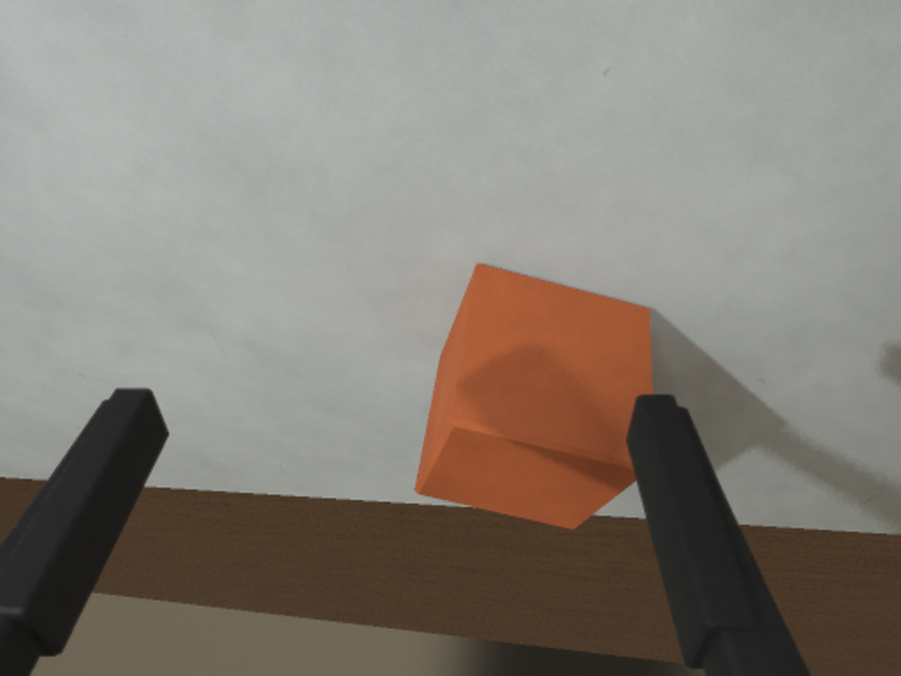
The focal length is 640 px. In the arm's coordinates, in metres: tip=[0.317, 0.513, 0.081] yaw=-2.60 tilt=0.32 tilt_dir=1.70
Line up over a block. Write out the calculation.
Block: at (535, 400)
Spot straight below the gripper: (464, 105)
Error right in the image ≈ 0.024 m
Error up in the image ≈ -0.055 m
Image right, in the arm's axes = (cos(yaw), sin(yaw)) = (cos(-2.60), sin(-2.60)) = (-0.857, -0.516)
Image up, in the arm's axes = (-sin(yaw), cos(yaw)) = (0.516, -0.857)
Move = error right × image right + error up × image up = 0.024 × (-0.857, -0.516) + (-0.055) × (0.516, -0.857) = (-0.049, 0.035) m
New position = tip + move = (0.317, 0.513) + (-0.049, 0.035) = (0.268, 0.548) m
Length of the move = √((-0.049)² + 0.035²) = 0.060 m
Lined up before the move (within 0.02 m)? 0.060 ≥ 0.02, so no
